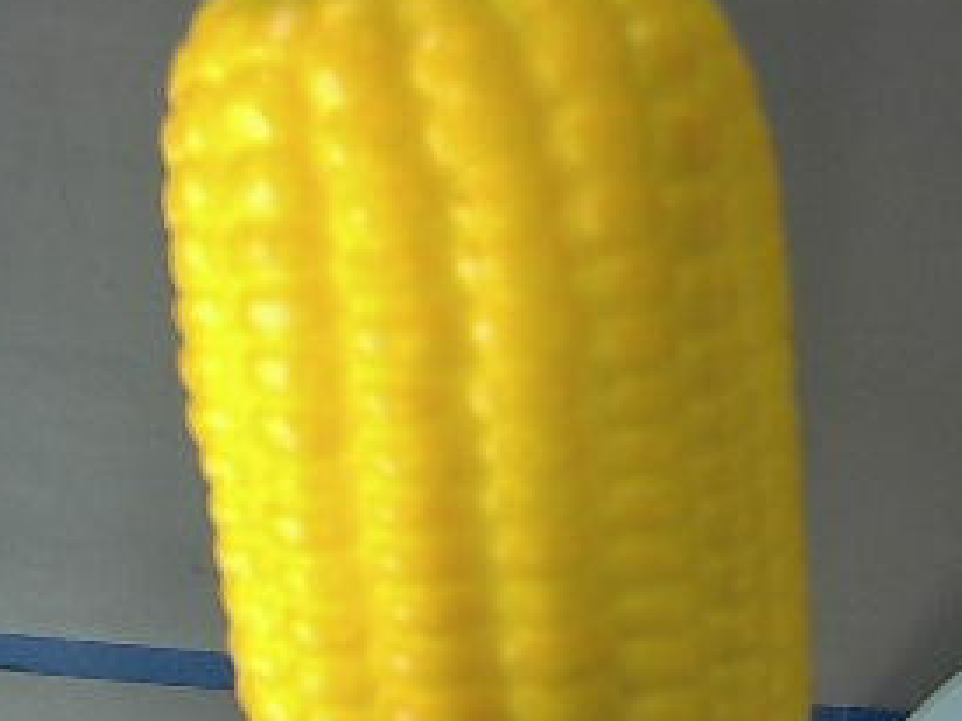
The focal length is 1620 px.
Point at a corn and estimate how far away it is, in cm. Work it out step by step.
Pixel: (491, 544)
Edge pixels: (226, 603), (804, 547)
Apparent span = sqrt((804 - 226)^2 + (603 - 547)^2) = 581 px
Actual span ≈ 4.6 cm
Distance = focal length * actual span / apparent span = 1620 * 4.6 / 581 = 12.8 cm
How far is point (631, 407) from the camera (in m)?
0.116
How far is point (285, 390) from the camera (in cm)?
11.8
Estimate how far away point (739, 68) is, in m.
0.122
